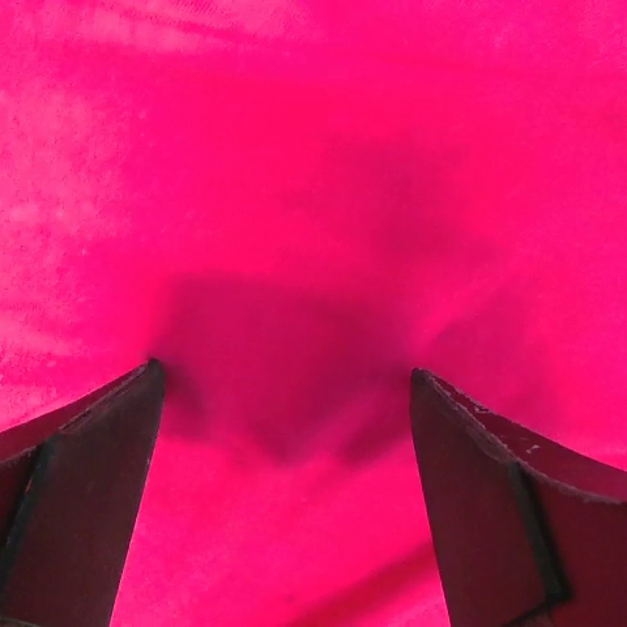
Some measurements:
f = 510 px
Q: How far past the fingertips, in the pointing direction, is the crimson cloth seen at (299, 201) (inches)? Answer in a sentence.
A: The gripper's remaining advance to be level with the crimson cloth is 1.0 inches.
